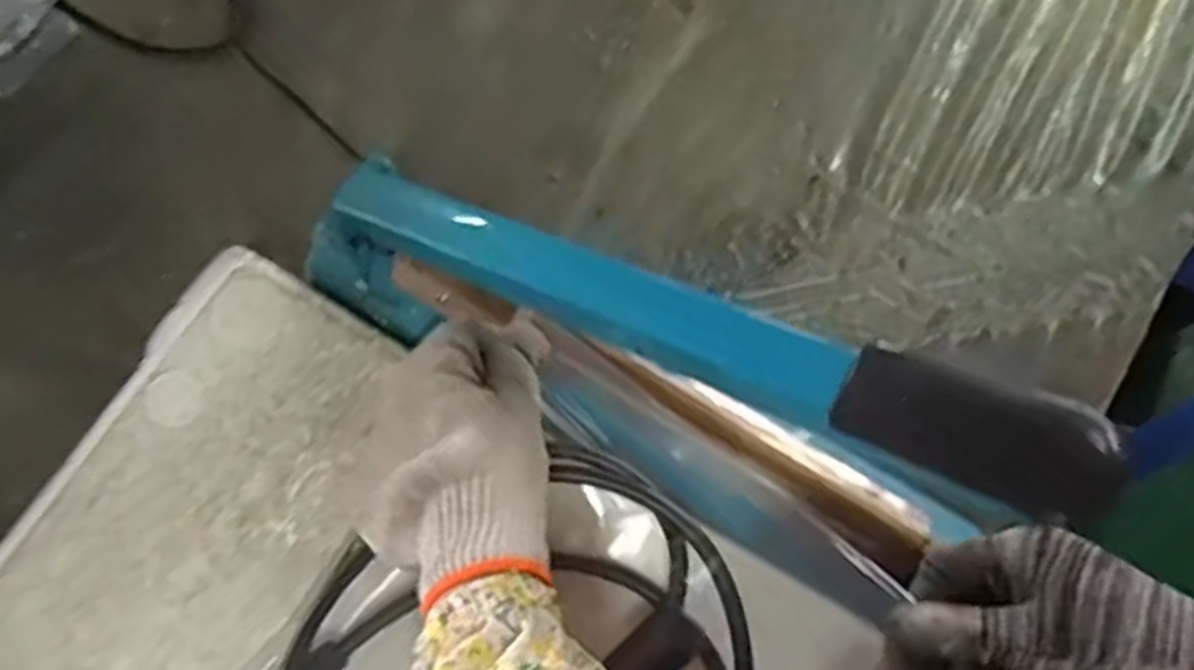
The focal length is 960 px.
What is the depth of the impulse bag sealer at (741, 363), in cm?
46.2
